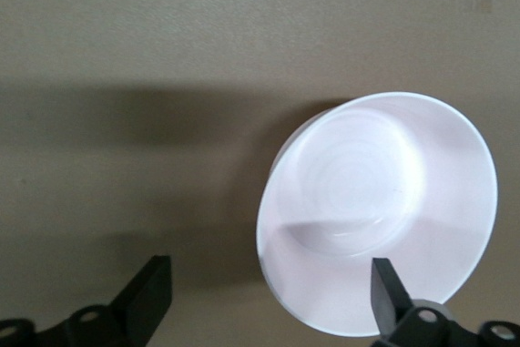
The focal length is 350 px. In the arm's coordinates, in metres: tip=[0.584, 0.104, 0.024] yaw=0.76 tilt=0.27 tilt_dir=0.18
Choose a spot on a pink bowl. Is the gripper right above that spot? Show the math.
Pink bowl: at (379, 211)
Going straight down, the gripper lands at: (272, 265)
Offset right in the picture: about 0.071 m
Offset up in the picture: about 0.002 m
Picture right, in the arm's axes = (cos(yaw), sin(yaw)) = (cos(0.76), sin(0.76)) = (0.725, 0.689)
Picture up, in the arm's axes = (-sin(yaw), cos(yaw)) = (-0.689, 0.725)
Move = offset right * picture right + offset up * picture up = 0.071 * (0.725, 0.689) + 0.002 * (-0.689, 0.725) = (0.050, 0.050) m
Target = tip + move = (0.584, 0.104) + (0.050, 0.050) = (0.634, 0.154) m
Distance to move = sqrt(0.050^2 + 0.050^2) = 0.071 m
Lined up (within 0.02 m)? 0.071 >= 0.02, so no
